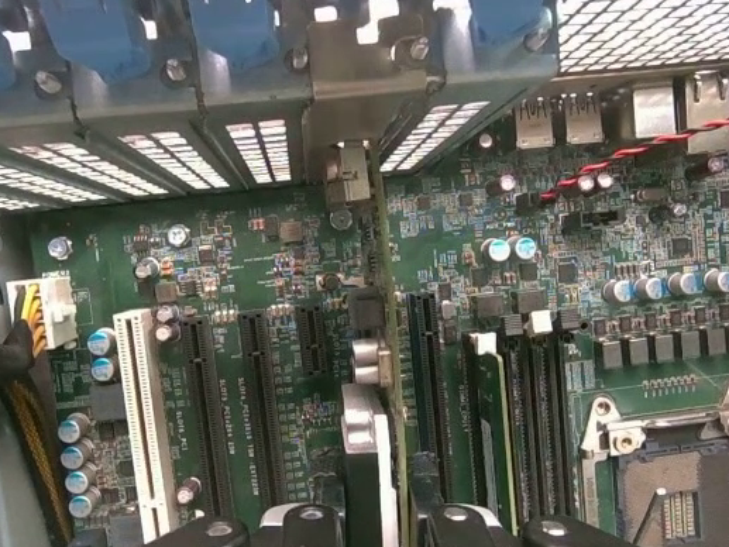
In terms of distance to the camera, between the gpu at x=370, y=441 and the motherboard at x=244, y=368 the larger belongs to the motherboard.
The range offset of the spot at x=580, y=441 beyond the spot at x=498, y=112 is 9cm.
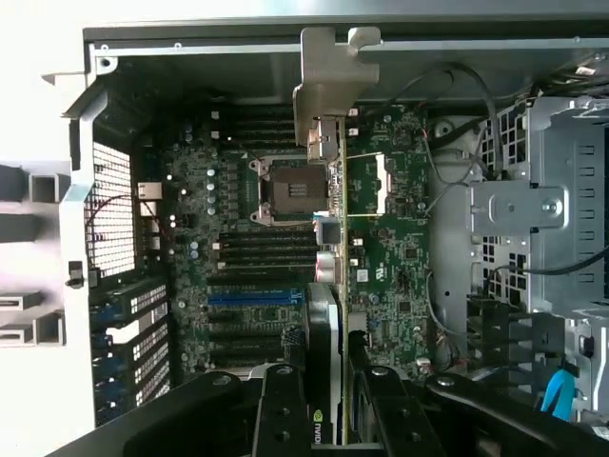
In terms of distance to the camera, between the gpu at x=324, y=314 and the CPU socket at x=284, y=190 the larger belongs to the CPU socket.
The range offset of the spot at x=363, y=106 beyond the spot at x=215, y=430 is 31cm.
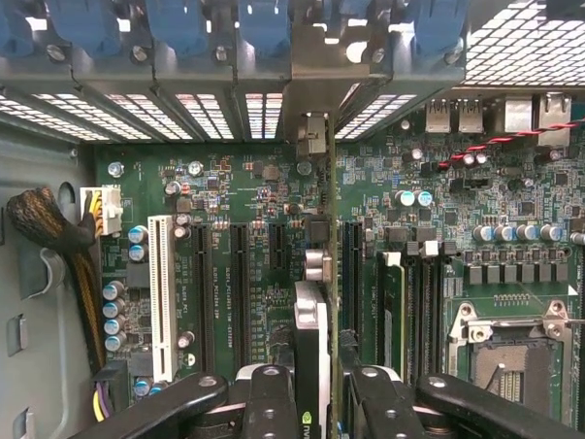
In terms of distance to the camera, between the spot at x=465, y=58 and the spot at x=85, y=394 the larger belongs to the spot at x=85, y=394.
